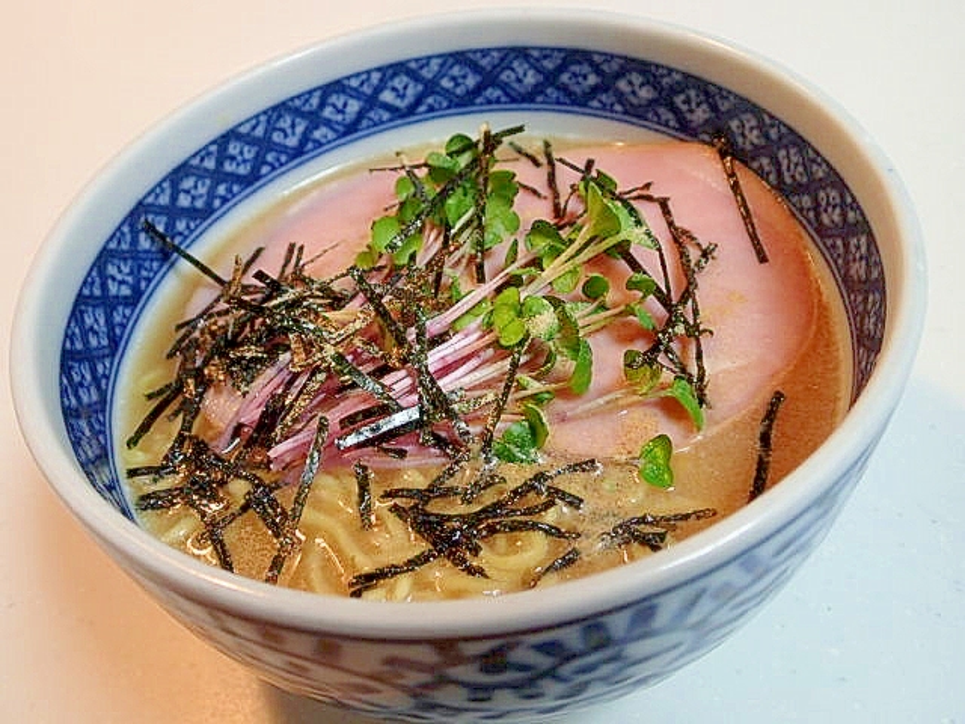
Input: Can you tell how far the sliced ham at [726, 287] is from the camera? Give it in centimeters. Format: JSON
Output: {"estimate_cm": 37.8}
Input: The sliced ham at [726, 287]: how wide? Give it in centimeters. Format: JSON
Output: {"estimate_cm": 7.2}
